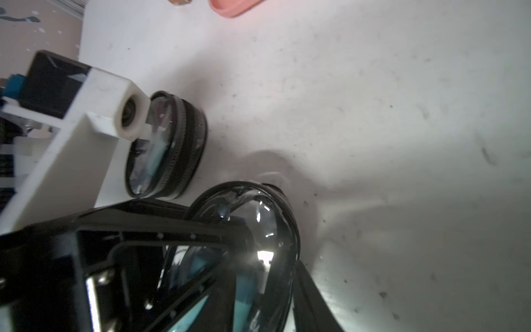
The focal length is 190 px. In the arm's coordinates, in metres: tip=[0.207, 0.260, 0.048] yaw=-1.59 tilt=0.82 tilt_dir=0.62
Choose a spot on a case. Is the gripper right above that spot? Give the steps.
Case: pixel (267, 229)
Going straight down, the gripper lands at: (275, 263)
Error right in the image ≈ -0.005 m
Error up in the image ≈ 0.017 m
Image right, in the arm's axes = (cos(yaw), sin(yaw)) = (cos(-1.59), sin(-1.59)) = (-0.019, -1.000)
Image up, in the arm's axes = (-sin(yaw), cos(yaw)) = (1.000, -0.019)
Move = error right × image right + error up × image up = -0.005 × (-0.019, -1.000) + 0.017 × (1.000, -0.019) = (0.017, 0.005) m
Target = tip + move = (0.207, 0.260) + (0.017, 0.005) = (0.224, 0.265) m
Length of the move = √(0.017² + 0.005²) = 0.018 m
Lined up (within 0.02 m)? 0.018 < 0.02, so yes
